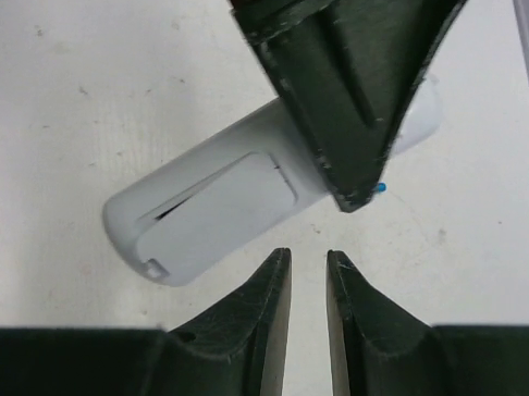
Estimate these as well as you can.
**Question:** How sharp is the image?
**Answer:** Somewhat soft and low-resolution.

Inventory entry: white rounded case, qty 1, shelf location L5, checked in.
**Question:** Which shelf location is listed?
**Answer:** L5

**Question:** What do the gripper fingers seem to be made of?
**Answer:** They look like dark, matte plastic.

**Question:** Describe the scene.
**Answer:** A long white object with rounded edges and a raised rectangular section lies on a pale, speckled surface. A dark angular part hangs over it from the top, and a small bit of blue shows nearby. Two black gripper fingers point up from the bottom edge.

